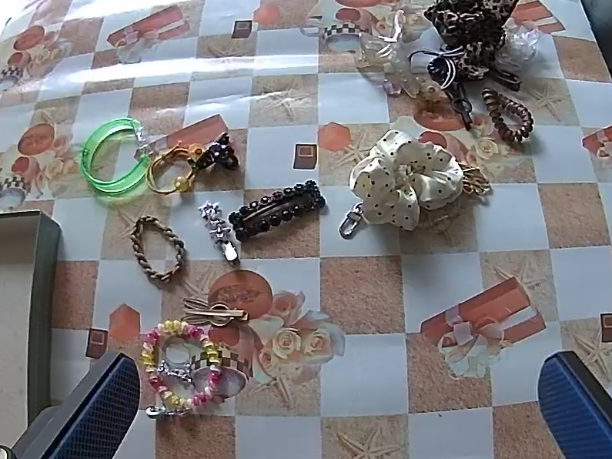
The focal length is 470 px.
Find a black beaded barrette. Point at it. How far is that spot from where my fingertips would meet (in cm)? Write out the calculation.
Where the fingertips would meet: at (341, 352), depth ≈ 12.9 cm
Black beaded barrette: at (292, 202), depth ≈ 40.0 cm
Forward = object depth - fingertip depth = 40.0 - 12.9 = 27.1 cm
Right of the fingertips ≈ -3.9 cm
Down from the fingertips ≈ -5.4 cm
Distance = sqrt(forward^2 + right^2 + down^2) = sqrt(27.1^2 + (-3.9)^2 + (-5.4)^2) = 27.9 cm
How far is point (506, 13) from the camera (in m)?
0.42
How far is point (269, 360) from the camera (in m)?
0.35
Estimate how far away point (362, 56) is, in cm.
45.8
